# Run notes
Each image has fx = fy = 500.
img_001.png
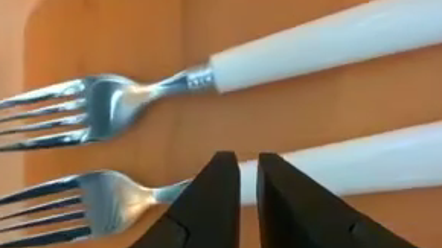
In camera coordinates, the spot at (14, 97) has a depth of eighteen centimetres.
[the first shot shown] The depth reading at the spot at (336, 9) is sixteen centimetres.
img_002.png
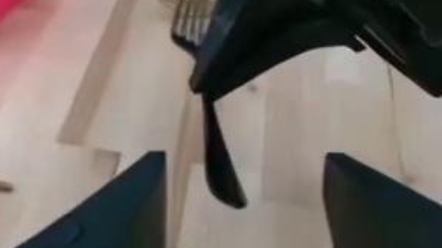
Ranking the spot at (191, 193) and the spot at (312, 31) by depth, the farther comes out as the spot at (191, 193).
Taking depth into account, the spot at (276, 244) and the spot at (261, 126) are nine centimetres apart.
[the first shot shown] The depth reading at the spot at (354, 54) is fifteen centimetres.
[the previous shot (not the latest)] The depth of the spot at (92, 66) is eighteen centimetres.
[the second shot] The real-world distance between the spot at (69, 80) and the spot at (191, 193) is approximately thirteen centimetres.
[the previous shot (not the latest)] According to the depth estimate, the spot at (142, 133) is eighteen centimetres from the camera.
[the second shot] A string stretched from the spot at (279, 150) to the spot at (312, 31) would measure twelve centimetres.
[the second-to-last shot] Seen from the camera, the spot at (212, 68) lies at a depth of sixteen centimetres.
